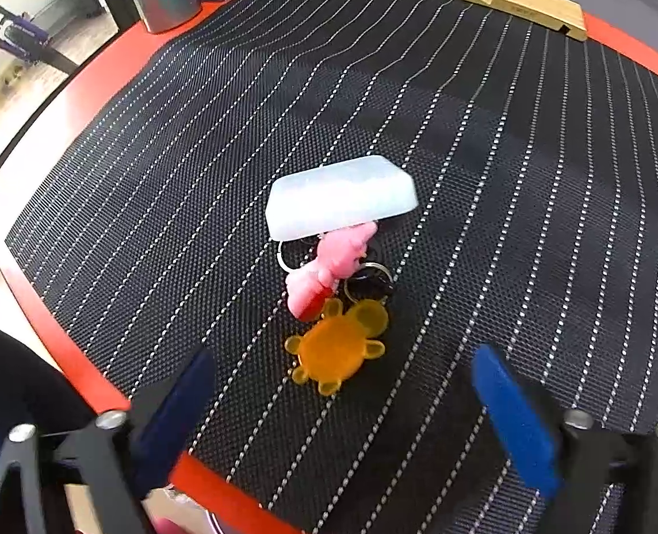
(1) Distance from pixel (x=350, y=254) to pixel (x=170, y=431), in inches? Number only.
Solution: 3.3
(2) what depth is pixel (x=247, y=182) at
Answer in inches. Number only.
Solution: 7.2
(3) Tell me how far into the scene pixel (x=157, y=79) sits, measured from the camera. Answer in inches. Number only.
Solution: 9.5
(4) Work out whether pixel (x=317, y=334) or pixel (x=170, y=431) is the more distant one.
Solution: pixel (x=317, y=334)
(5) Distance of pixel (x=559, y=44) from the lens, in inches? Number only.
Solution: 8.5
(6) Which one's further back, pixel (x=251, y=1) or pixel (x=350, y=254)?
Solution: pixel (x=251, y=1)
